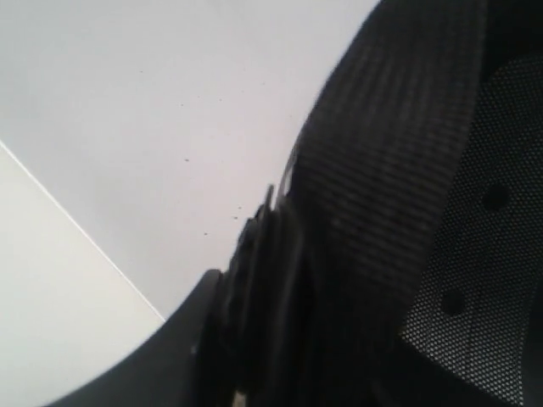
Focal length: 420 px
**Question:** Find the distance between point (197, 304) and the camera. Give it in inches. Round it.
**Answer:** 4

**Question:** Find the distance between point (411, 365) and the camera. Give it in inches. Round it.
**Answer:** 3

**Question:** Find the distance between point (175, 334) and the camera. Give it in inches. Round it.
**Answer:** 3

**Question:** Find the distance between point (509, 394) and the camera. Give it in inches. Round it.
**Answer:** 7

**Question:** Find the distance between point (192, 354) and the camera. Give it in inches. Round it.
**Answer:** 3

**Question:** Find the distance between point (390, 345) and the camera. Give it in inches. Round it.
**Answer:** 3

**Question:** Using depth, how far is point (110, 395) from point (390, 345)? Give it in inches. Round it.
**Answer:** 2

